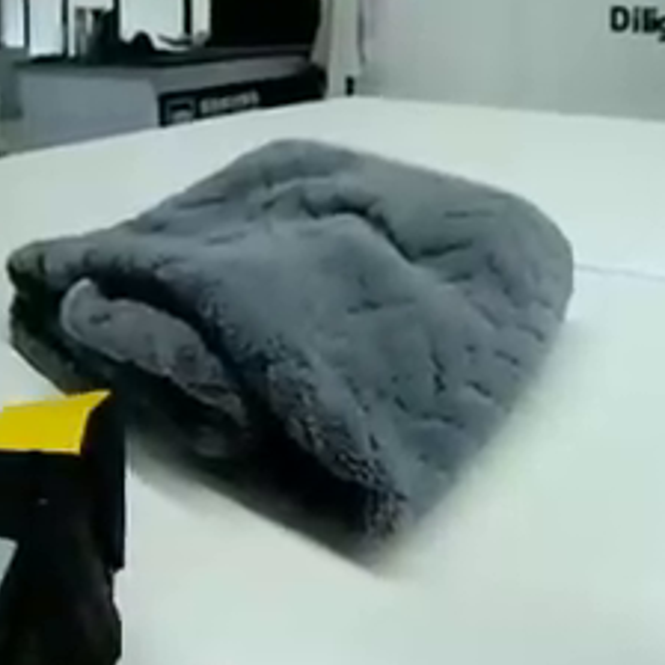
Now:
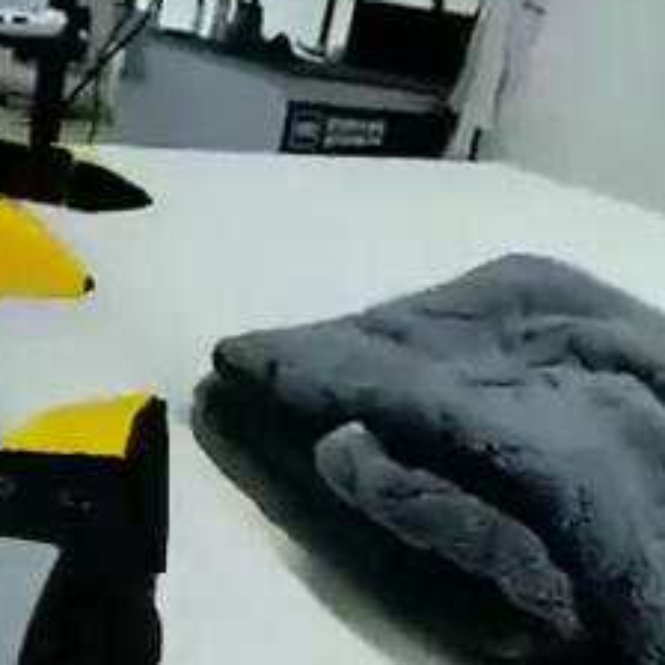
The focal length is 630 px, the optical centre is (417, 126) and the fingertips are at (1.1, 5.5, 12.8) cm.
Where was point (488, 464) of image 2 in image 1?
[168, 286]
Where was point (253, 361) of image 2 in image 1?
[29, 262]
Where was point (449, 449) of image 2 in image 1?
[147, 283]
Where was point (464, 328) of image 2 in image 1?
[216, 209]
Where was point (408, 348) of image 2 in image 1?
[164, 233]
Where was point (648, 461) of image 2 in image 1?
[341, 275]
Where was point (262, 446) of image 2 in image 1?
[51, 332]
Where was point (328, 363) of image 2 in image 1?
[81, 249]
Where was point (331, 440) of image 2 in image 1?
[68, 297]
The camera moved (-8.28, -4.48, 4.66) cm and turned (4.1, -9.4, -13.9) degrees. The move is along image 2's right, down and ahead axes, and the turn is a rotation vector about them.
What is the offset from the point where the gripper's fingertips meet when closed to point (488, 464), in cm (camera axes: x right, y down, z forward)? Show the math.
Same point in image 1: (168, 286)
Lens distortion: too large to triangulate
Depth ≈ 14.9 cm
Right of the camera ≈ 1.9 cm
Down from the camera ≈ 9.0 cm
From the fingertips = (right, down, depth) - fingertips = (1.9, 9.0, 14.9) - (1.1, 5.5, 12.8) = (0.8, 3.5, 2.1) cm
Between the fingers? no
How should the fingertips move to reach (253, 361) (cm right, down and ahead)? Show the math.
Same point in image 1: (29, 262)
Lens distortion: too large to triangulate
Depth ≈ 20.8 cm
Right of the camera ≈ -5.8 cm
Down from the camera ≈ 8.4 cm
From the fingertips = (right, down, depth) - fingertips = (-5.8, 8.4, 20.8) - (1.1, 5.5, 12.8) = (-6.9, 2.9, 8.0) cm
Between the fingers? no
